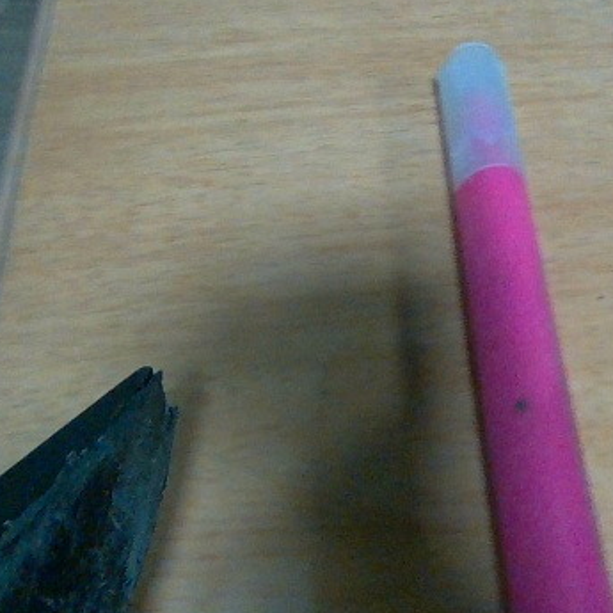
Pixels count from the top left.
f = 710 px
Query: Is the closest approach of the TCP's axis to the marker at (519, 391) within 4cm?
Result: Yes.
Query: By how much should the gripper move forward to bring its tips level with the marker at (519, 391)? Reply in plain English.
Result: The fingertips would come level with the marker at (519, 391) after a forward move of 1.3cm.
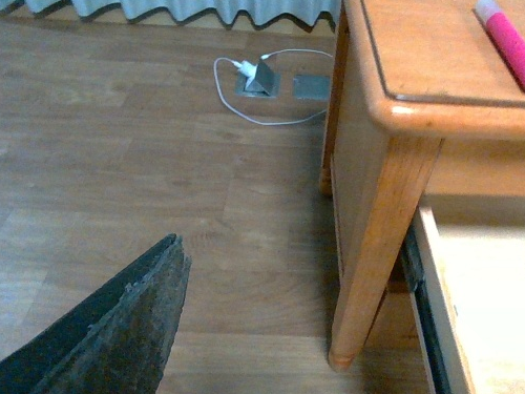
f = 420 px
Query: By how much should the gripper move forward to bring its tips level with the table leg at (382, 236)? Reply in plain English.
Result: The fingertips would come level with the table leg at (382, 236) after a forward move of 21.0cm.
